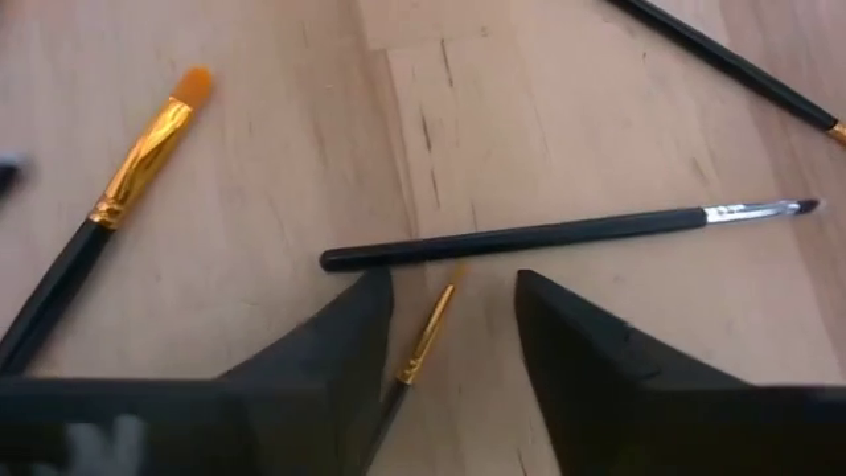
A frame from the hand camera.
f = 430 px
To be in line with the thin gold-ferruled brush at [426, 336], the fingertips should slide 1 centimetre to the left.
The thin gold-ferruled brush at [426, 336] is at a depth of 10 centimetres.
